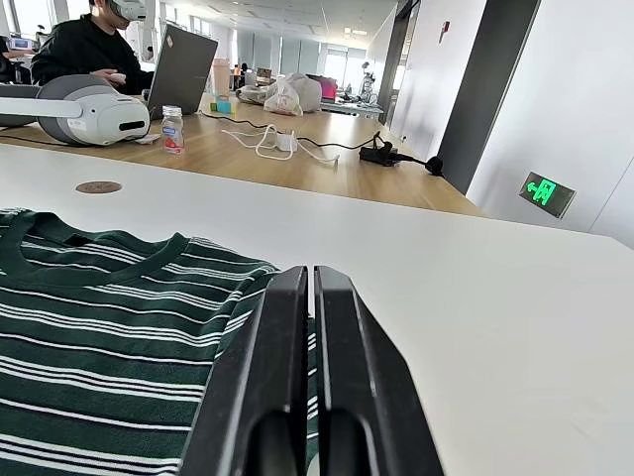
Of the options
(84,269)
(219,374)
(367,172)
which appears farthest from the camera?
(367,172)

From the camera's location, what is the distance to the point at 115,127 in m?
0.564

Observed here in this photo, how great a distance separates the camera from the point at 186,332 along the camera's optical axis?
0.646ft

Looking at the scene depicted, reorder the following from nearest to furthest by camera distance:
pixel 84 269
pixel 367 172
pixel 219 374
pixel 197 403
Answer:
pixel 219 374, pixel 197 403, pixel 84 269, pixel 367 172

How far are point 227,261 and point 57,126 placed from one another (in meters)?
0.504

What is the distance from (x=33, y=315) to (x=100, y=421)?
103 millimetres

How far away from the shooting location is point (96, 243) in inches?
10.41

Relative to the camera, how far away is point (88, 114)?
52.8 cm

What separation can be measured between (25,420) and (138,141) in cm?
61.6

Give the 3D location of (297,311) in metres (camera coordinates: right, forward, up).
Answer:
(-0.004, 0.070, -0.013)

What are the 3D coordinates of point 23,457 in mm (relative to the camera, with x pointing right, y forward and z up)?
(-120, 119, -83)

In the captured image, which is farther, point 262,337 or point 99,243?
point 99,243

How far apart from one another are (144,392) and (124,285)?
106 millimetres

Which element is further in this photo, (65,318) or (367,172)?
(367,172)

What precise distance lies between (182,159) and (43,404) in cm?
51.0

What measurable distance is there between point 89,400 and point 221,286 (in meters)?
0.112

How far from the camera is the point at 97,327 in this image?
19.1 cm

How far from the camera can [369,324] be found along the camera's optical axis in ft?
0.221

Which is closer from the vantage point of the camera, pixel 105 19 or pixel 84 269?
pixel 84 269

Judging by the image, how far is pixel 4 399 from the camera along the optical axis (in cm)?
14.2

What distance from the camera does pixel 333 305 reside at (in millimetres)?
71

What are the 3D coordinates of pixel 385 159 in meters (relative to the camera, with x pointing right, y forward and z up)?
(0.186, 0.803, 0.256)

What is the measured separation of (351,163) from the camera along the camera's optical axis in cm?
77.7
